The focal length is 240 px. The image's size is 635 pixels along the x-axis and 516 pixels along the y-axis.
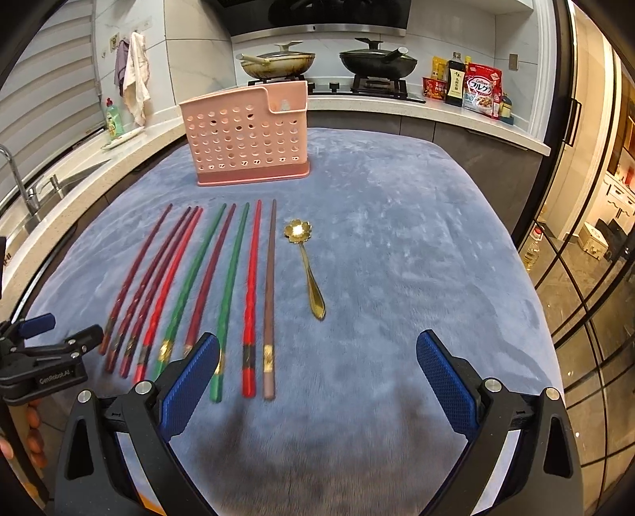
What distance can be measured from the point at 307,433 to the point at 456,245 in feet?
0.781

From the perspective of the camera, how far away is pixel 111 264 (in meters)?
0.235

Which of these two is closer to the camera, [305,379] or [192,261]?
[305,379]

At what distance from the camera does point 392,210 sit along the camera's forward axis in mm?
291

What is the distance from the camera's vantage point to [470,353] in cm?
16.2

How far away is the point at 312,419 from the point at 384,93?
1.010 m

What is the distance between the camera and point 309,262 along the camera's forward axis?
234 millimetres

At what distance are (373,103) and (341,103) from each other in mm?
102

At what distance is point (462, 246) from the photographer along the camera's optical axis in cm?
24.6

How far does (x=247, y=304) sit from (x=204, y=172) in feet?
0.855

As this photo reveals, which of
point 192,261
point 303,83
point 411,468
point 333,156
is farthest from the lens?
point 333,156

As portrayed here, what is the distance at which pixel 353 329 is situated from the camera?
0.603ft

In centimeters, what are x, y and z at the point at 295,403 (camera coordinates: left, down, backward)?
(1.5, 9.1, -14.5)

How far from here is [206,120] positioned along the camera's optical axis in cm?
27.6

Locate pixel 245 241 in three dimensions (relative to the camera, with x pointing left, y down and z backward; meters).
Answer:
(0.079, -0.028, -0.256)

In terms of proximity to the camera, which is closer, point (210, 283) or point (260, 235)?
point (210, 283)

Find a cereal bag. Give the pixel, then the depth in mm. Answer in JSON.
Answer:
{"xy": [482, 93], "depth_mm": 680}

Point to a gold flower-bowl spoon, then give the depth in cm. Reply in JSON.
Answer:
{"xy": [308, 270], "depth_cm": 22.6}

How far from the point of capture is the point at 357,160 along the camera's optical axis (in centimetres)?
39.8
